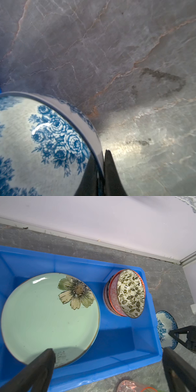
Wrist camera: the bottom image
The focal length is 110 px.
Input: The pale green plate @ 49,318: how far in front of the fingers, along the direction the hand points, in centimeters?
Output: 14.4 centimetres.
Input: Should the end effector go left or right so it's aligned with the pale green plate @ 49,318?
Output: Left.
